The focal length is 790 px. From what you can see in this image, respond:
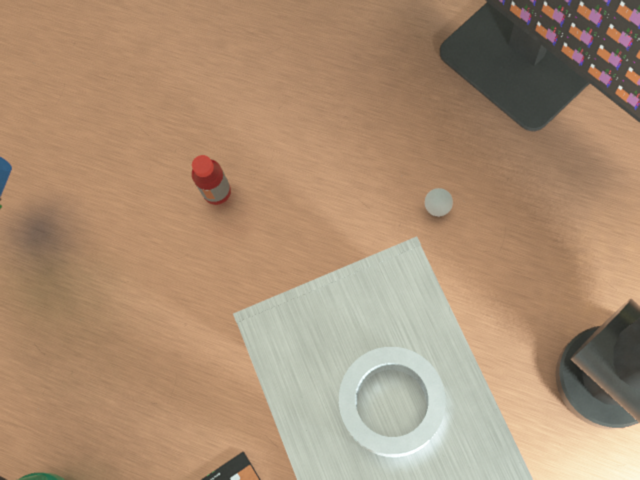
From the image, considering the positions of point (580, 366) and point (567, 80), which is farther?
point (567, 80)

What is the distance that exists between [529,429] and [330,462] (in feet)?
1.274

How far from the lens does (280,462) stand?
1130 mm

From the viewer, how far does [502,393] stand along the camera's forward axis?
1.134 meters

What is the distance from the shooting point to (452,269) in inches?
47.09

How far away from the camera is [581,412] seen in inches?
42.73

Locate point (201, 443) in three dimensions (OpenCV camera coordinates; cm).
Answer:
(-17.2, 29.5, 114.7)

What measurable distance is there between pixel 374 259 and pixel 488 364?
33.3 centimetres

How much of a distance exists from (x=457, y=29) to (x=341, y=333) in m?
0.649

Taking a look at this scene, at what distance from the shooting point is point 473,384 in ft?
2.842

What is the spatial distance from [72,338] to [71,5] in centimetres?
59.9

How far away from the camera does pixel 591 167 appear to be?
4.029 feet

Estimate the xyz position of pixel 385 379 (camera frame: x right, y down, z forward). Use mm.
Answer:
(73, 155, 876)

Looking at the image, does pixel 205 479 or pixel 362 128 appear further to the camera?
pixel 362 128

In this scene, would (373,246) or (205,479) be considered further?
(373,246)

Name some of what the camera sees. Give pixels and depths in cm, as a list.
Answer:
- bottle [210,180]: 118.0 cm

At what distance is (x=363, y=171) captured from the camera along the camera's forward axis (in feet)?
4.123

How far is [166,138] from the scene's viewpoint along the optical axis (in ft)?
4.275
